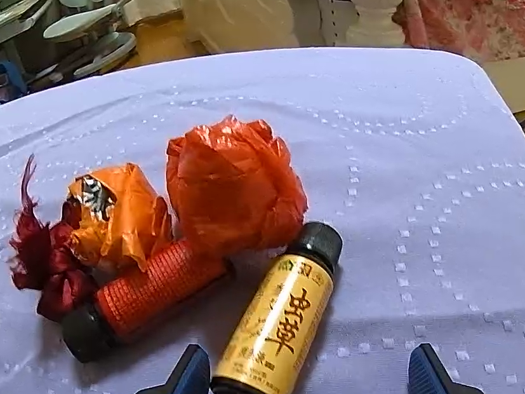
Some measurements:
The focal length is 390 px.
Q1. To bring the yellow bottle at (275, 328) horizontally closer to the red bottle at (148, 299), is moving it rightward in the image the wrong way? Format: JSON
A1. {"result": "yes"}

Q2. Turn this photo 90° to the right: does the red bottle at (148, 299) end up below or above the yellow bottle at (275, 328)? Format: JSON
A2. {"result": "above"}

